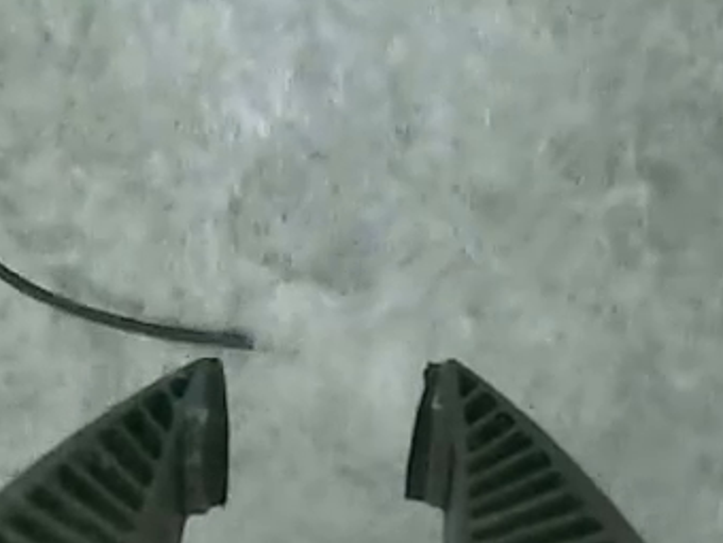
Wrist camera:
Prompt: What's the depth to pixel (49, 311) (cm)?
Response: 25.2 cm

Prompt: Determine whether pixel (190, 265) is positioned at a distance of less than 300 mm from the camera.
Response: Yep

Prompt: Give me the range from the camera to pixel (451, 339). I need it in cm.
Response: 27.1 cm

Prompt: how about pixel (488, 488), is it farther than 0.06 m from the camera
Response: Yep

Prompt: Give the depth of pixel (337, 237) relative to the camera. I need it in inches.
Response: 10.3 in

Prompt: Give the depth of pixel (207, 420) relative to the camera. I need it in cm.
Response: 12.1 cm

